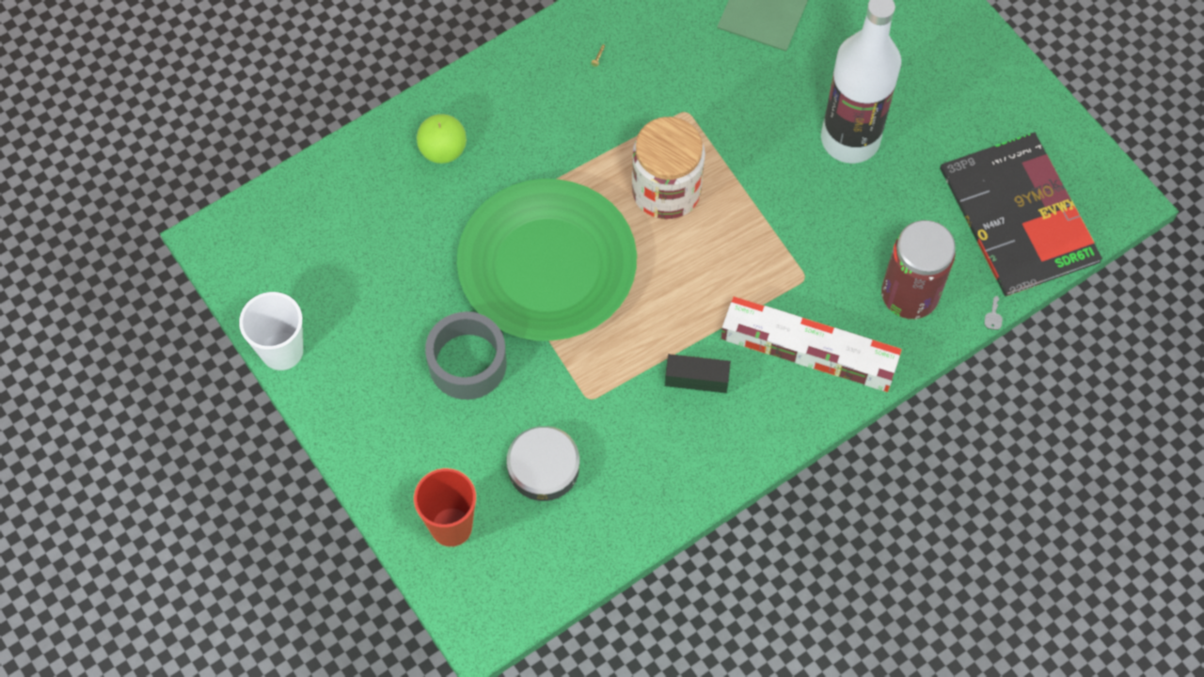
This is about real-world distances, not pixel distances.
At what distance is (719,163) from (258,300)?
0.607 m

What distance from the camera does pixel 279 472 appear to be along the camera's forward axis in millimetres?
3257

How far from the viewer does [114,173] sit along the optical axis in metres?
3.479

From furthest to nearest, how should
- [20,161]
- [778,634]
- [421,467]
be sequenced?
[20,161]
[778,634]
[421,467]

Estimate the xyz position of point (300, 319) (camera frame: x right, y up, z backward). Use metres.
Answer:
(-0.354, 0.023, -2.320)

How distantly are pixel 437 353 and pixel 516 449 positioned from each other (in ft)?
0.561

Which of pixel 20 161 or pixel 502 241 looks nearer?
pixel 502 241

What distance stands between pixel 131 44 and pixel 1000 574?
1.799 metres

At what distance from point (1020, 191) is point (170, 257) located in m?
1.578

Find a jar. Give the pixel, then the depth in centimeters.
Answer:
(918, 269), 229.4 centimeters

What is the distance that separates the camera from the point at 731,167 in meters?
2.502

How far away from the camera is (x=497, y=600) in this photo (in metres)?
2.277

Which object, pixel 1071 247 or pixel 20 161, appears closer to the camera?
pixel 1071 247

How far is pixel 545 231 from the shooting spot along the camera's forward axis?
2461 mm

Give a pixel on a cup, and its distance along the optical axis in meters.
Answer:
[274, 329], 2.397 meters

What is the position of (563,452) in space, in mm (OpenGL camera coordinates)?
(-45, -134, -2312)

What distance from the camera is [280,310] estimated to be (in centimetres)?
236.2

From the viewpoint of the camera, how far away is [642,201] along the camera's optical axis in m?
2.449

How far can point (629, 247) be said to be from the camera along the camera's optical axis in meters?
2.434
